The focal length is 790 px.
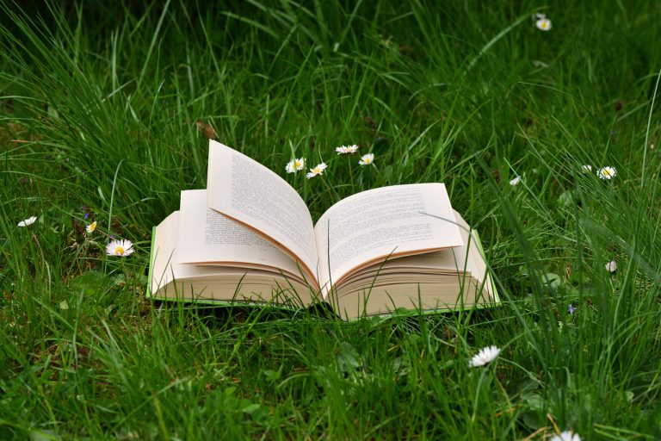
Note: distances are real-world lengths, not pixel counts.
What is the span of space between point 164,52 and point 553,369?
2213mm

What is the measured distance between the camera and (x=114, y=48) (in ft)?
9.11

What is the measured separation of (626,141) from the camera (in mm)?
2736

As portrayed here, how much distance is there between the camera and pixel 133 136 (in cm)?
250

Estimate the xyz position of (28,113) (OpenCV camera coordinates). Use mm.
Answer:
(-1068, -379, 2801)

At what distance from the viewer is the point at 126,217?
7.45 ft

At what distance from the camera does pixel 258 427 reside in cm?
159

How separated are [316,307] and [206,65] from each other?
145cm

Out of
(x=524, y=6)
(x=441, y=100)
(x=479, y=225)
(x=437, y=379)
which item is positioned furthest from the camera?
(x=524, y=6)

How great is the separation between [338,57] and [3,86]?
1279 mm

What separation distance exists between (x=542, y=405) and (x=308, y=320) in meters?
0.55

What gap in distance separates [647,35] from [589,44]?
9.2 inches

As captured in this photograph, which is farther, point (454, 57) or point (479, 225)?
point (454, 57)

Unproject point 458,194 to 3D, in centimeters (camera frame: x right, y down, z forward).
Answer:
(39, -8, 244)

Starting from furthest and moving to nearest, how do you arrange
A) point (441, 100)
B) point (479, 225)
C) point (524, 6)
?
point (524, 6) → point (441, 100) → point (479, 225)

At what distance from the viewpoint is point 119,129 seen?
7.70ft

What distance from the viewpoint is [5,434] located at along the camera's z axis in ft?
5.04

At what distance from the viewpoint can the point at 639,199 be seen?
1733mm

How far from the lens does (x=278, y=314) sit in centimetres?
191

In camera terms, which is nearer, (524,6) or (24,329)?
(24,329)

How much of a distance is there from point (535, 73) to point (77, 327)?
1.99 meters

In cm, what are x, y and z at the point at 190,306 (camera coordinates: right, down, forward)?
(-34, 21, 190)

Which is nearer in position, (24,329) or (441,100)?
(24,329)
